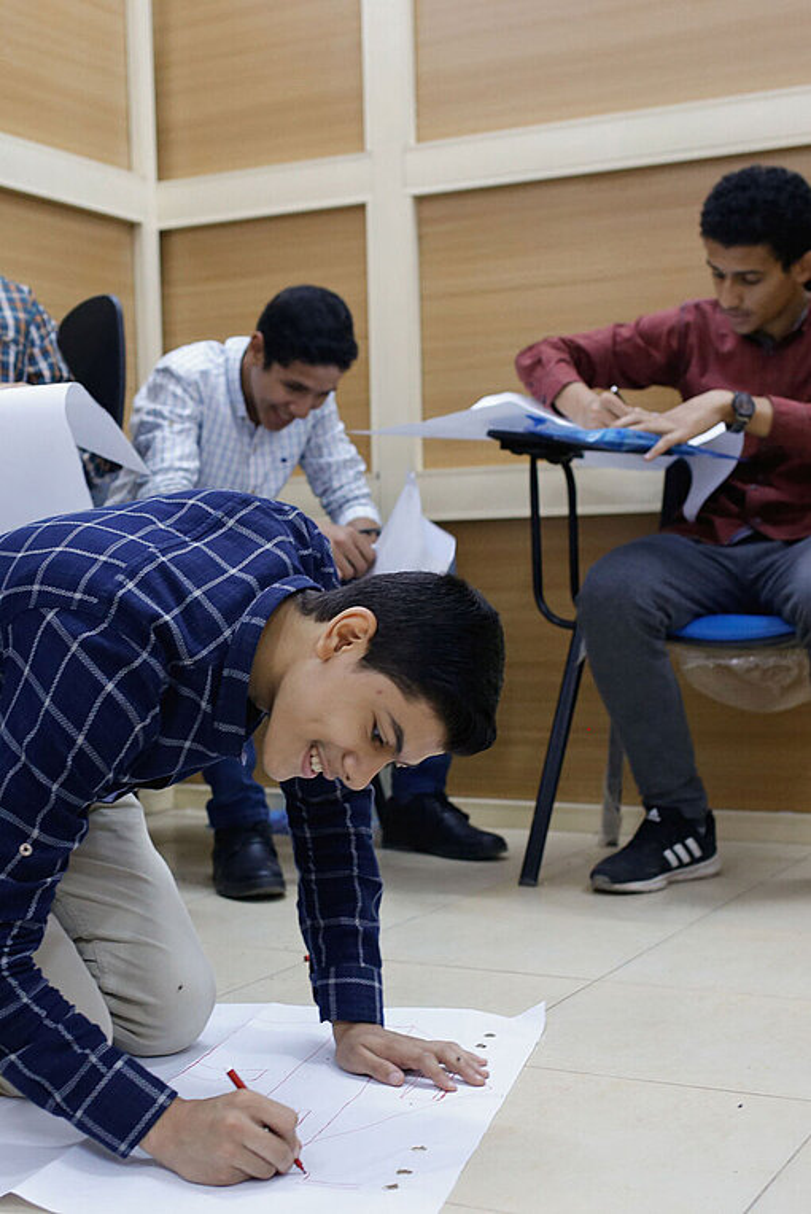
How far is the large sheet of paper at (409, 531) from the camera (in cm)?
254.9
